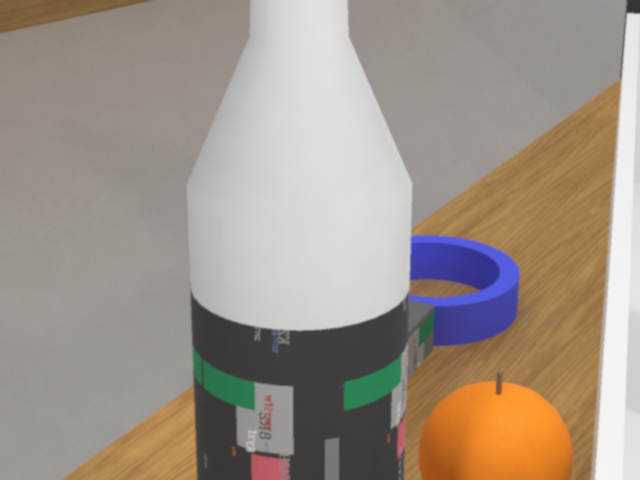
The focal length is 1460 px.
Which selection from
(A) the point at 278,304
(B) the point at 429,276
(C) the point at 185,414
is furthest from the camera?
(B) the point at 429,276

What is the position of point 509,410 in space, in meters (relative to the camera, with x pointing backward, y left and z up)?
(-0.604, -0.079, -0.071)

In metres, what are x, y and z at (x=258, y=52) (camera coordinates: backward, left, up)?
(-0.461, 0.019, 0.059)

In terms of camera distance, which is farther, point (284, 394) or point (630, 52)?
point (630, 52)

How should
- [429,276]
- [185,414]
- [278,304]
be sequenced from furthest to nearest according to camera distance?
[429,276], [185,414], [278,304]

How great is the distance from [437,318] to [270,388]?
31.1 cm

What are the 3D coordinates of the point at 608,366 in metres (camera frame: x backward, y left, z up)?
(-0.511, -0.101, -0.044)

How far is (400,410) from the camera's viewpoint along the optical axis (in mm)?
508

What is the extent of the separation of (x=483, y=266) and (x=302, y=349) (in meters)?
0.387

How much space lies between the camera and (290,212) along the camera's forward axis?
0.456m

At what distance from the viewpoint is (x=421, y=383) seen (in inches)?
29.45

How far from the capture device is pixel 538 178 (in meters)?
1.024

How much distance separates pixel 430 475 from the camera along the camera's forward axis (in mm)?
611

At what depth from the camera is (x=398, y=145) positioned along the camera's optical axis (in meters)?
3.254

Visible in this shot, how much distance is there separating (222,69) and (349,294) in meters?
3.376

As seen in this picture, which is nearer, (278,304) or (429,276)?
(278,304)

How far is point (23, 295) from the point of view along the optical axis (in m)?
2.527

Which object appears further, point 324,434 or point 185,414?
point 185,414

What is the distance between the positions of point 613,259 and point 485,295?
19.7cm

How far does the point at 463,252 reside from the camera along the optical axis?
0.853 m

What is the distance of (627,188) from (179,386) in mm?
1616

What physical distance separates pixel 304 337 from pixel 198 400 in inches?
2.26

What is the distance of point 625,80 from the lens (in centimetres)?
82.9
